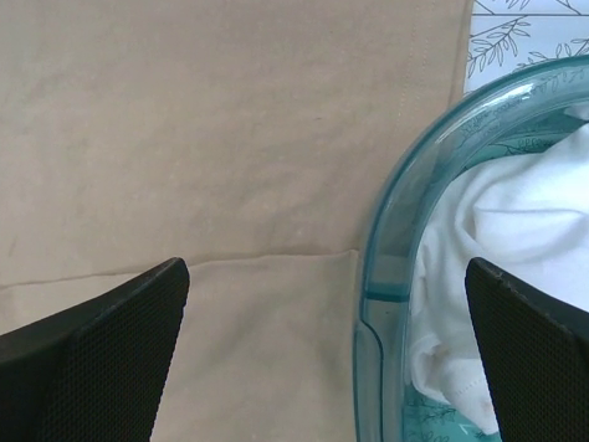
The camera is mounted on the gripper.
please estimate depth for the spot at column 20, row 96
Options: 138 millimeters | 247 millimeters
247 millimeters

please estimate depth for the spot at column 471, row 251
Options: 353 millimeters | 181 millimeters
181 millimeters

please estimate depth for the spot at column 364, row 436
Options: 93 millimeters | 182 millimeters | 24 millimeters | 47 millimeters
182 millimeters

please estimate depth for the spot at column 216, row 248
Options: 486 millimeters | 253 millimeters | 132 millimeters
253 millimeters

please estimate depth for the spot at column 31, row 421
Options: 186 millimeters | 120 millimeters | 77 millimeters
77 millimeters

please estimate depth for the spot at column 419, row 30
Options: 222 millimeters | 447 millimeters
222 millimeters

